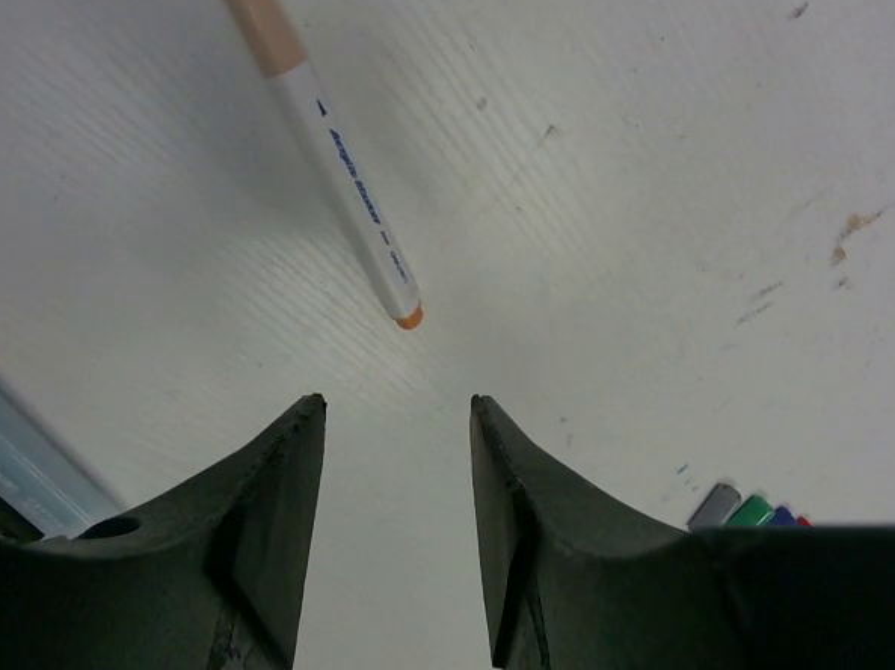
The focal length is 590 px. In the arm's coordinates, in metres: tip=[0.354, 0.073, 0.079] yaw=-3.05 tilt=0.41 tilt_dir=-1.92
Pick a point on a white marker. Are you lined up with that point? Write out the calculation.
White marker: pixel (269, 35)
Spot straight below the gripper: (377, 297)
Error right in the image ≈ -0.028 m
Error up in the image ≈ 0.083 m
Image right, in the arm's axes = (cos(yaw), sin(yaw)) = (cos(-3.05), sin(-3.05)) = (-0.996, -0.091)
Image up, in the arm's axes = (-sin(yaw), cos(yaw)) = (0.091, -0.996)
Move = error right * image right + error up * image up = -0.028 * (-0.996, -0.091) + 0.083 * (0.091, -0.996) = (0.035, -0.080) m
Goal = tip + move = (0.354, 0.073) + (0.035, -0.080) = (0.389, -0.007) m
Distance to move = sqrt(0.035^2 + (-0.080)^2) = 0.087 m
Lined up (within 0.02 m)? 0.087 >= 0.02, so no
